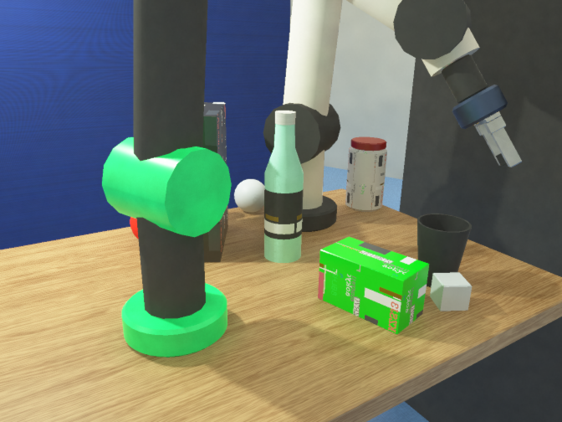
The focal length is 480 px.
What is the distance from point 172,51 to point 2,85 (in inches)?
26.13

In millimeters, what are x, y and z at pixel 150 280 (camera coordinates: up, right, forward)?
(-75, -141, 524)

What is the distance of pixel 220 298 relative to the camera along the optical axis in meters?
0.578

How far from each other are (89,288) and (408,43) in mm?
588

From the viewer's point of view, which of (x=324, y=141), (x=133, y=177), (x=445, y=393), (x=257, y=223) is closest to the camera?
(x=133, y=177)

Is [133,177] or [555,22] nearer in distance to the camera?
[133,177]

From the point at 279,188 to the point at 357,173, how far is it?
29.7 centimetres

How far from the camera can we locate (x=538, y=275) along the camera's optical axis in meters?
0.720

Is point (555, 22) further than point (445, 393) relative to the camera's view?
No

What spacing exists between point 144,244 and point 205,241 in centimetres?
22.6

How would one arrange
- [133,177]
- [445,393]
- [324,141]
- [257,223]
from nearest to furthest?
[133,177]
[324,141]
[257,223]
[445,393]

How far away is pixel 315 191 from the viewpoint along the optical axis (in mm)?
884

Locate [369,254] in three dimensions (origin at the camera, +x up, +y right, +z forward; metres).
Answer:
(-0.057, 0.114, 0.610)

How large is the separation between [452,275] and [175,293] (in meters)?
0.364

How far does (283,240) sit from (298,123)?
212mm

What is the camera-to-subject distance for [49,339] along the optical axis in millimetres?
556

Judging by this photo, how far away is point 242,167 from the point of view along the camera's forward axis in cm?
128.1

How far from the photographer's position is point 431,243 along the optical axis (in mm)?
653

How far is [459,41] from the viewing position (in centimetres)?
69.3

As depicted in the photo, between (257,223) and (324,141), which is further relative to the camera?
(257,223)

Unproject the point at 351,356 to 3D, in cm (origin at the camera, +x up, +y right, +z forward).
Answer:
(-16.2, 7.9, 53.0)

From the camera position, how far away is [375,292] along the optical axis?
1.892 feet

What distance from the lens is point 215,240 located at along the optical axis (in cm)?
73.7
